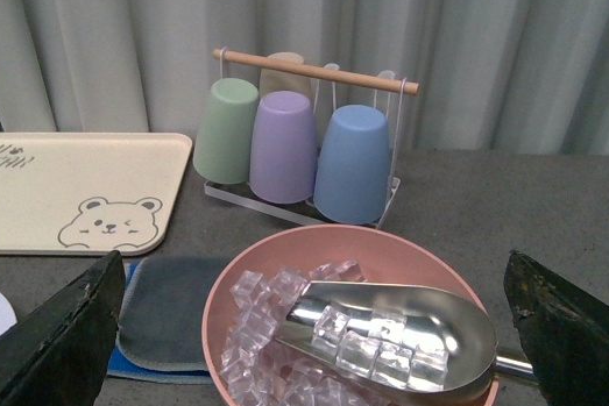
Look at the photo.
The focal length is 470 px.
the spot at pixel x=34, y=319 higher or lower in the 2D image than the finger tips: lower
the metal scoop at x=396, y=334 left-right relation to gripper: right
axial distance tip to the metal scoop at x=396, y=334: 137 millimeters
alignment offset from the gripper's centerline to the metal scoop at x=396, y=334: right by 80 millimeters, down by 191 millimeters
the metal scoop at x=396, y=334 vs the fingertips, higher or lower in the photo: lower
